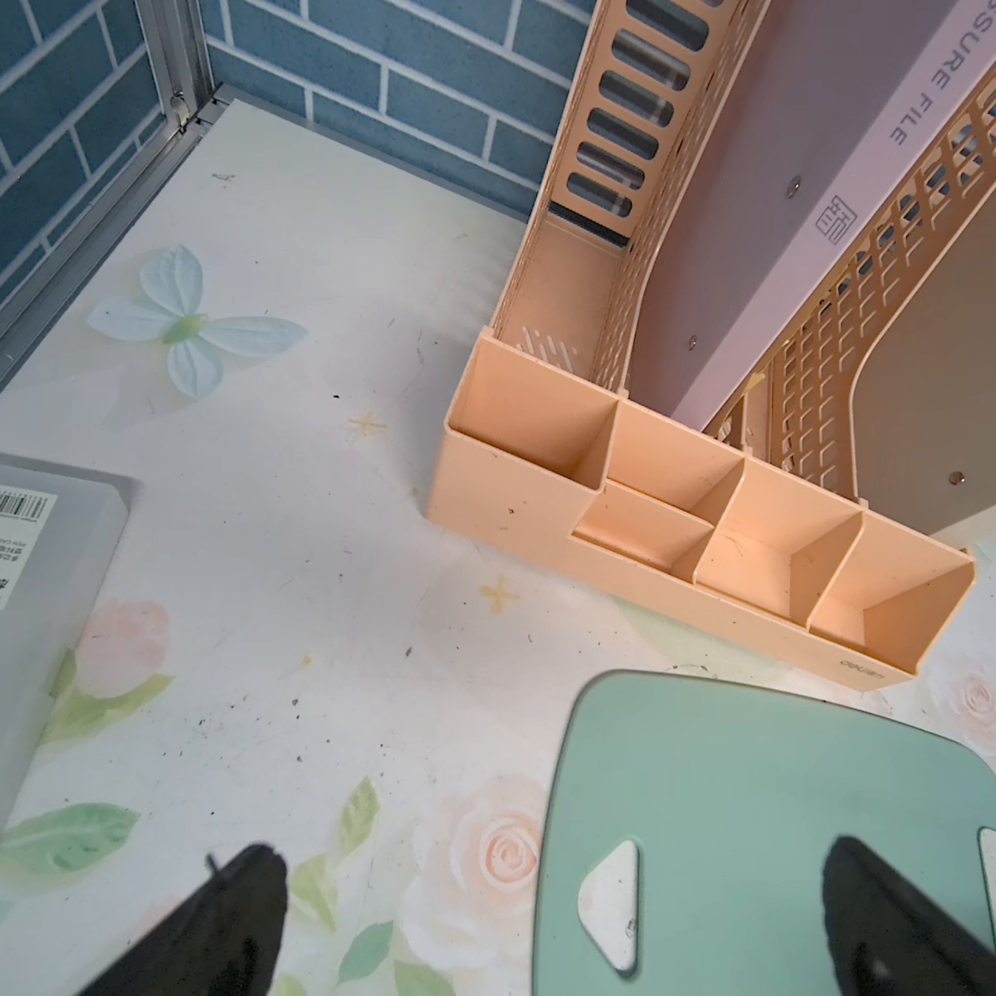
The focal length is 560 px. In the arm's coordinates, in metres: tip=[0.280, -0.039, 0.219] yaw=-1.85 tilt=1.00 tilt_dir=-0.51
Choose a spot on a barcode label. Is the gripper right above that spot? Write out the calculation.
Barcode label: pixel (2, 503)
Spot straight below the gripper: (407, 851)
Gap right in the picture ≈ -0.205 m
Gap up in the picture ≈ 0.136 m
Picture right, in the arm's axes = (cos(yaw), sin(yaw)) = (cos(-1.85), sin(-1.85)) = (-0.276, -0.961)
Picture up, in the arm's axes = (-sin(yaw), cos(yaw)) = (0.961, -0.276)
Move = gap right × picture right + gap up × picture up = -0.205 × (-0.276, -0.961) + 0.136 × (0.961, -0.276) = (0.187, 0.159) m
New position = tip + move = (0.280, -0.039) + (0.187, 0.159) = (0.467, 0.120) m
Length of the move = √(0.187² + 0.159²) = 0.245 m
Lined up (within 0.02 m)? 0.245 ≥ 0.02, so no
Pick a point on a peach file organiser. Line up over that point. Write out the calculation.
Peach file organiser: pixel (699, 524)
Spot straight below the gripper: (407, 851)
Gap right in the picture ≈ 0.138 m
Gap up in the picture ≈ 0.156 m
Picture right, in the arm's axes = (cos(yaw), sin(yaw)) = (cos(-1.85), sin(-1.85)) = (-0.276, -0.961)
Picture up, in the arm's axes = (-sin(yaw), cos(yaw)) = (0.961, -0.276)
Move = gap right × picture right + gap up × picture up = 0.138 × (-0.276, -0.961) + 0.156 × (0.961, -0.276) = (0.112, -0.176) m
New position = tip + move = (0.280, -0.039) + (0.112, -0.176) = (0.392, -0.215) m
Length of the move = √(0.112² + (-0.176)²) = 0.209 m
Lined up to begin with (within 0.02 m)? 0.209 ≥ 0.02, so no
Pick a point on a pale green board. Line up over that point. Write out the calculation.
Pale green board: pixel (721, 773)
Spot straight below the gripper: (407, 851)
Gap right in the picture ≈ 0.180 m
Gap up in the picture ≈ 0.039 m
Picture right, in the arm's axes = (cos(yaw), sin(yaw)) = (cos(-1.85), sin(-1.85)) = (-0.276, -0.961)
Picture up, in the arm's axes = (-sin(yaw), cos(yaw)) = (0.961, -0.276)
Move = gap right × picture right + gap up × picture up = 0.180 × (-0.276, -0.961) + 0.039 × (0.961, -0.276) = (-0.012, -0.184) m
New position = tip + move = (0.280, -0.039) + (-0.012, -0.184) = (0.268, -0.223) m
Length of the move = √((-0.012)² + (-0.184)²) = 0.184 m
Lined up to begin with (within 0.02 m)? 0.184 ≥ 0.02, so no
